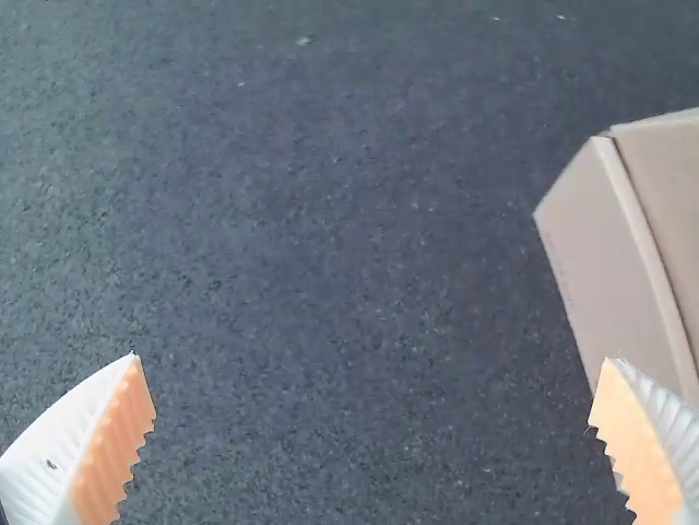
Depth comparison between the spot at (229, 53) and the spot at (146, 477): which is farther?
The spot at (229, 53).
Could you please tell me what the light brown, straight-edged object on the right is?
A cardboard box
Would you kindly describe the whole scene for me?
The view looks down on a dark grey, speckled surface that is mostly empty. Part of a light brown cardboard box shows at the right edge. Two white and orange gripper fingers with ridged edges reach in from the lower corners.
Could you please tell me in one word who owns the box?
Unknown
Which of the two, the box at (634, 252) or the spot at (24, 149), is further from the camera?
The spot at (24, 149).
